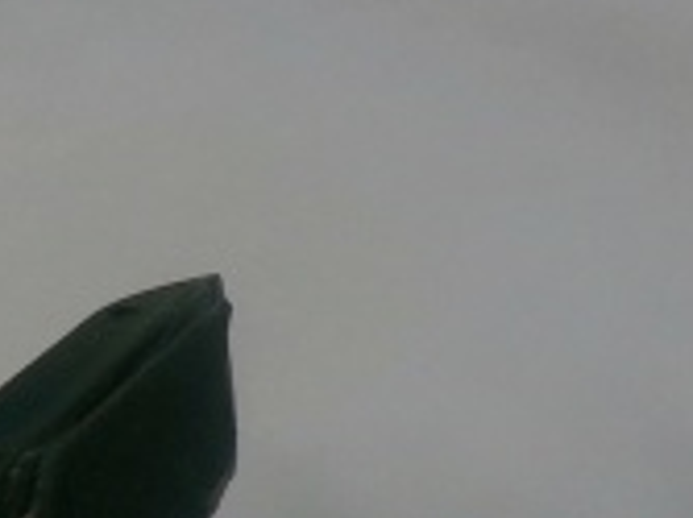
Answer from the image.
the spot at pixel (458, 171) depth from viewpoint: 271mm.
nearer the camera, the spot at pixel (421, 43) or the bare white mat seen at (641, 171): The bare white mat seen at (641, 171).
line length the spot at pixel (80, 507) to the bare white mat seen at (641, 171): 224mm.
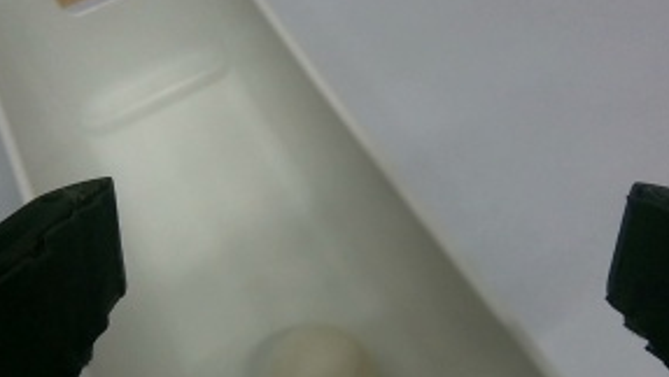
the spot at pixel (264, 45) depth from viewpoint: 196mm.
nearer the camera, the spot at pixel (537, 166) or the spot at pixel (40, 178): The spot at pixel (40, 178).
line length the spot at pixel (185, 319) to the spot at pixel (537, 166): 178mm.
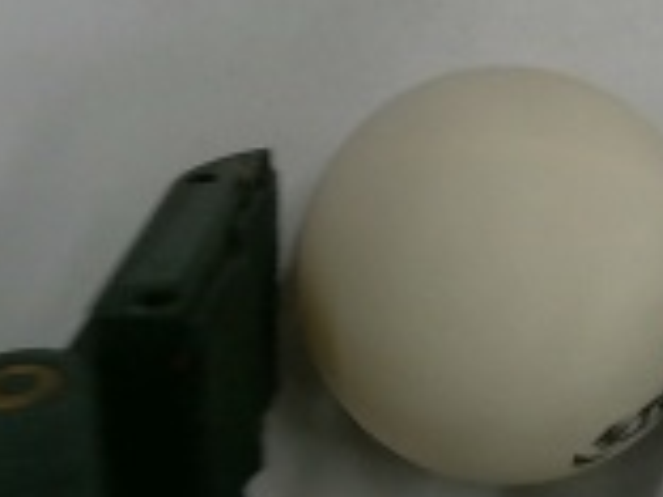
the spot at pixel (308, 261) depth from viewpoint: 77mm.
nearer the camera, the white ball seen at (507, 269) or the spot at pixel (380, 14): The white ball seen at (507, 269).
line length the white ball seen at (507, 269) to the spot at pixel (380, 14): 64mm.
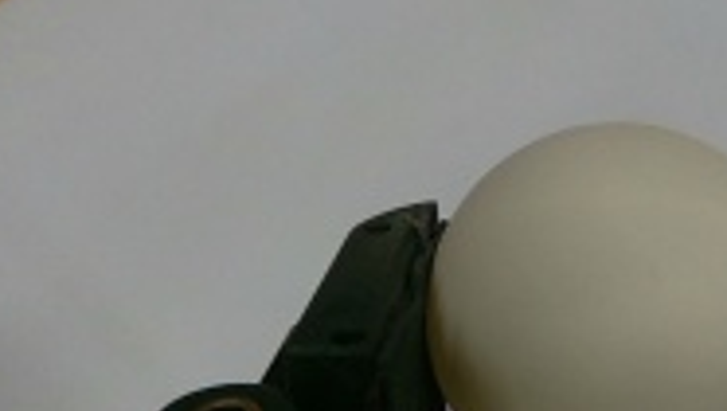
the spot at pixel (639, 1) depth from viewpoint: 294mm.
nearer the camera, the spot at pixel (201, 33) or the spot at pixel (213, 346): The spot at pixel (213, 346).
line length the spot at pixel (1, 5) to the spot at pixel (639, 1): 238mm.
